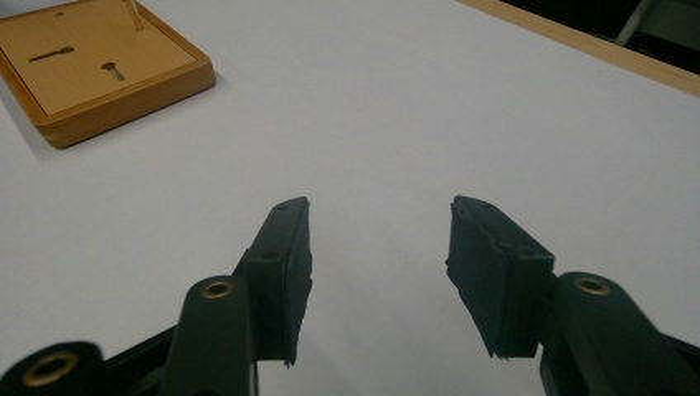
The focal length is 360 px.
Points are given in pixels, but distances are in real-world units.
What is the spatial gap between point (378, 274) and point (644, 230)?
0.166m

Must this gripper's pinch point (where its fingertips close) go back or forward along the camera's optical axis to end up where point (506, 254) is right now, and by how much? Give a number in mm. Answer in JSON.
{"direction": "back", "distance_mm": 41}

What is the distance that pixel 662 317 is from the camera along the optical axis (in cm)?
17.9

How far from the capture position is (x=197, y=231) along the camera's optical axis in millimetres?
197

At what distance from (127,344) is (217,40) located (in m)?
0.269

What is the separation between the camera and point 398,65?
31.5cm

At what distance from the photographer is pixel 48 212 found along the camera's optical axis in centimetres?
20.0

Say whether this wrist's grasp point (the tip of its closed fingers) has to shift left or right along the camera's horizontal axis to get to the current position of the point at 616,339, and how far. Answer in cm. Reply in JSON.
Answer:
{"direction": "right", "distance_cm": 3.2}

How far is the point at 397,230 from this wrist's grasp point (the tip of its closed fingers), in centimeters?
9.5

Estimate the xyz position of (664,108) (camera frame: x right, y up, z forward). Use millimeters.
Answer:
(262, 74, 296)

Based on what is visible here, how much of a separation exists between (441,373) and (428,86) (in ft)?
0.725

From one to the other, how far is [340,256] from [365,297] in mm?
26

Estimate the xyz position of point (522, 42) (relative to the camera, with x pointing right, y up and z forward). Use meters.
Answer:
(0.173, 0.155, 0.355)

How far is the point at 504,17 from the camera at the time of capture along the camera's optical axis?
0.391 meters

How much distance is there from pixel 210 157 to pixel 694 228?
1.000 ft

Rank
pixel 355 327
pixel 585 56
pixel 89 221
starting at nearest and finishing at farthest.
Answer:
pixel 355 327
pixel 89 221
pixel 585 56

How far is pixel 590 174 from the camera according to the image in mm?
242

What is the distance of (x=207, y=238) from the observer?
0.195 metres

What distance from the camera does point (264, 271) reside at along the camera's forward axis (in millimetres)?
71

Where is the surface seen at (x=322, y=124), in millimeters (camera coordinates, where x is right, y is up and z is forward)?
(-19, 53, 259)

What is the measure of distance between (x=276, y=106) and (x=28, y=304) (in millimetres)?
184

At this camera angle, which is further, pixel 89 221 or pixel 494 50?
pixel 494 50

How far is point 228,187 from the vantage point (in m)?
0.218

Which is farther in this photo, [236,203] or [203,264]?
[236,203]

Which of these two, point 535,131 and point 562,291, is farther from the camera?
point 535,131

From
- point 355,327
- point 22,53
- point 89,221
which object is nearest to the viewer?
point 355,327

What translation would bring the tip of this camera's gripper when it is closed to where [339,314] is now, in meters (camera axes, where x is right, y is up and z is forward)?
(-0.014, -0.049, 0.059)
